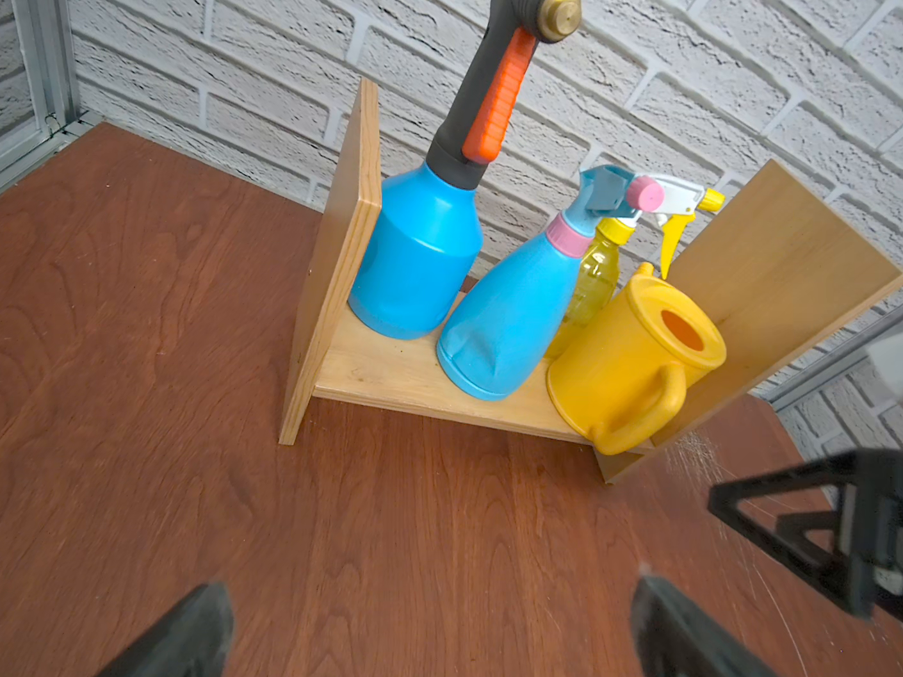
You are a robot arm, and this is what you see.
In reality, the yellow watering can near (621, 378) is 9.4 cm wide.
